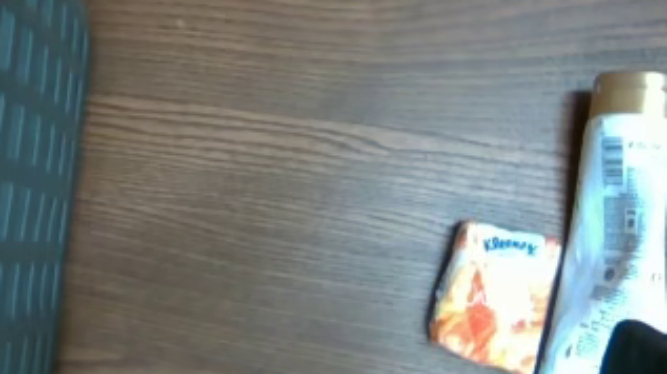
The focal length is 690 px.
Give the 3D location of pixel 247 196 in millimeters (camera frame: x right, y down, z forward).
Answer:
(-56, 6, 432)

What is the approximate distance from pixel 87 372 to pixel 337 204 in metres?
0.188

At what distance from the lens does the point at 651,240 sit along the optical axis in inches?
14.95

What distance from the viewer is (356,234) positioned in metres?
0.430

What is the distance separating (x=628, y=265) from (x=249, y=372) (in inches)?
8.54

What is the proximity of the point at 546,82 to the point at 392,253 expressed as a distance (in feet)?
0.465

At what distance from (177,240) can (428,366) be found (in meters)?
0.167

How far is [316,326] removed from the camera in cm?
42.4

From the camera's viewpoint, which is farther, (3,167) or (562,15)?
(562,15)

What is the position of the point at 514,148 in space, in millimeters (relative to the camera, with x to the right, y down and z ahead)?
(107, -25, 435)

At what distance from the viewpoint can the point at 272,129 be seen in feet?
1.433

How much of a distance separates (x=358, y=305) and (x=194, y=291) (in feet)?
0.330

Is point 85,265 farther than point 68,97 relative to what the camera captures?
Yes

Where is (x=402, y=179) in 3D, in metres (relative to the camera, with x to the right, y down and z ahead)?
(0.041, -0.005, 0.433)

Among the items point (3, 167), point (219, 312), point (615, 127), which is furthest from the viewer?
point (219, 312)

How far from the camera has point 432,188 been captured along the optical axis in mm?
433

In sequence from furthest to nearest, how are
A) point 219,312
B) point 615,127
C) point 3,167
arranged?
point 219,312, point 615,127, point 3,167

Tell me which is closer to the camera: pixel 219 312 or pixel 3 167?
pixel 3 167

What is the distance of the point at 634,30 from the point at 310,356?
0.924 feet

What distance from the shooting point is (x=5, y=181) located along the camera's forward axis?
0.306 meters

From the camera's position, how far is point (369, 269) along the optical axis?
42.7cm

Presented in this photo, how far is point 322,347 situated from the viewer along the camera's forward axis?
1.386 feet

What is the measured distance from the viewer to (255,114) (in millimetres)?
438
